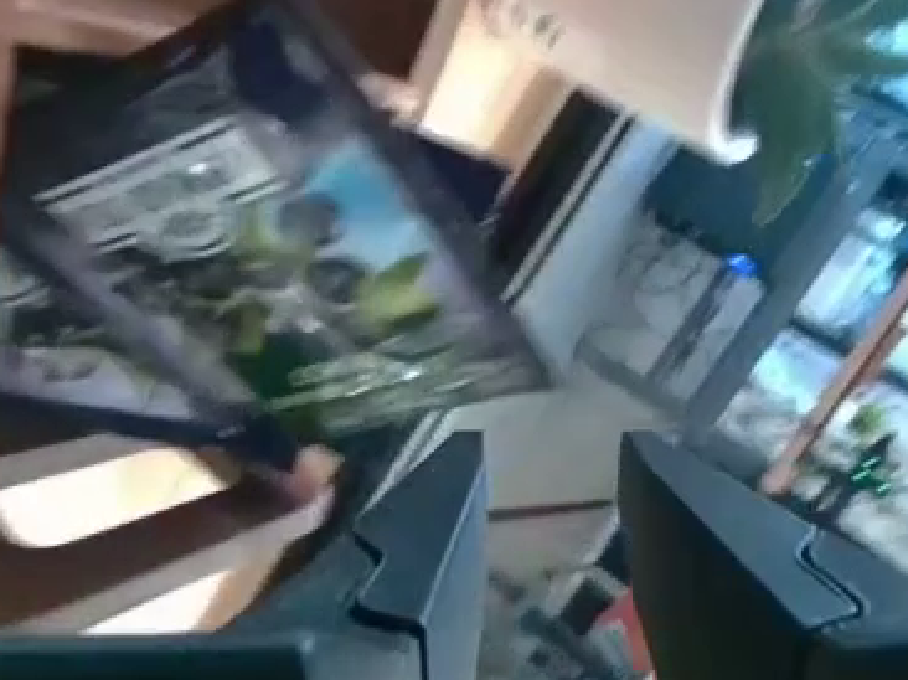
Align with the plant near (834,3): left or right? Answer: Right.
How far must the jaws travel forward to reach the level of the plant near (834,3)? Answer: Around 4.0in.
